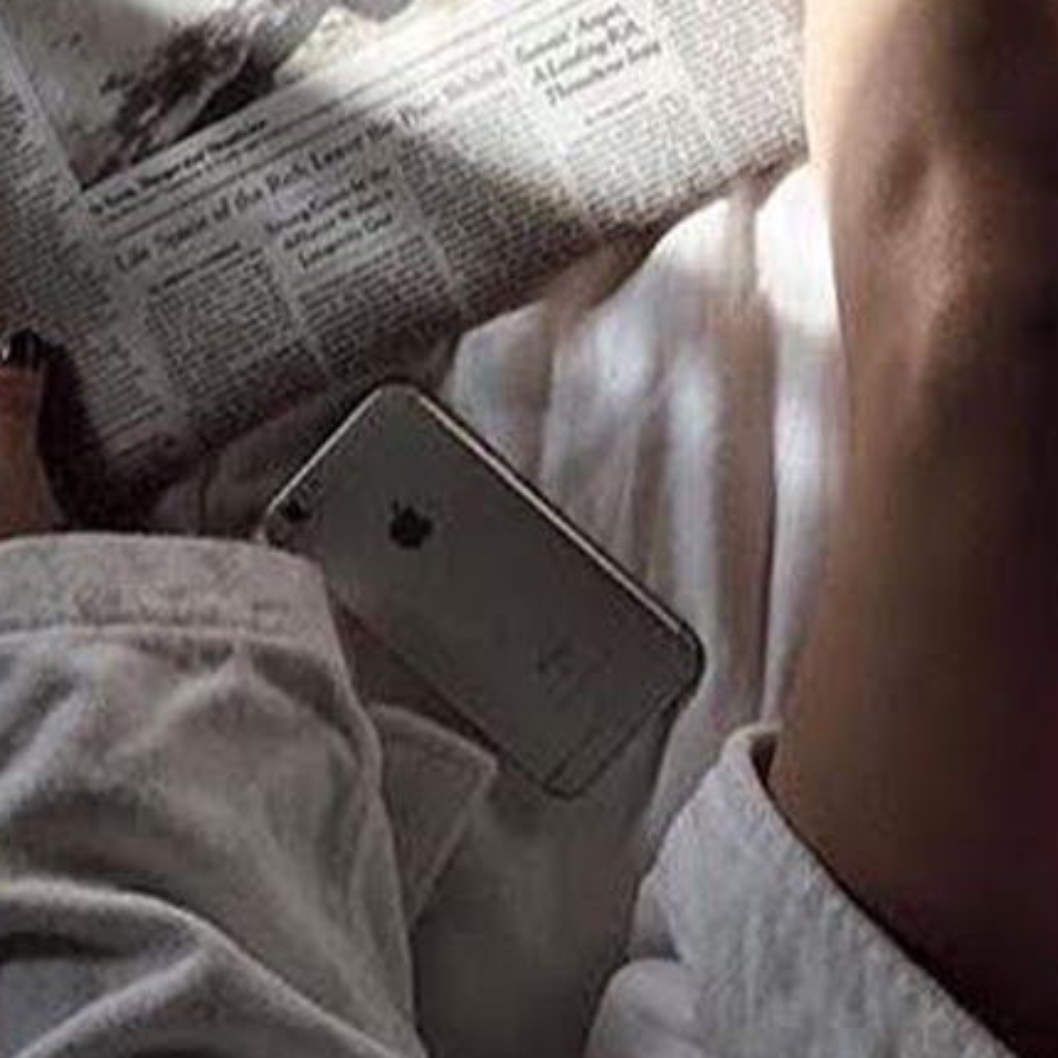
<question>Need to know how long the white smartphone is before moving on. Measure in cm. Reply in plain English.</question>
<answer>I'd put the white smartphone at 12 centimetres.</answer>
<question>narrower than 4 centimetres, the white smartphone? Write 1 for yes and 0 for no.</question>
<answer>0</answer>
